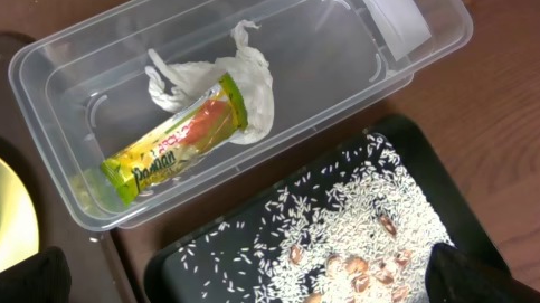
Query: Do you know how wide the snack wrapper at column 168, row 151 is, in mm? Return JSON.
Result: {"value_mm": 42}
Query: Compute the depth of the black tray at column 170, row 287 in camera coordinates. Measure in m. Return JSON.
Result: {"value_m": 0.316}
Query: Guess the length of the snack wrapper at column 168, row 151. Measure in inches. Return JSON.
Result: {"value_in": 5.1}
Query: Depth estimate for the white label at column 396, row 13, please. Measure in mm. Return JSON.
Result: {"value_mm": 334}
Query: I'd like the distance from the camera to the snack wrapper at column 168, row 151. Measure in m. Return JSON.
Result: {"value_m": 0.309}
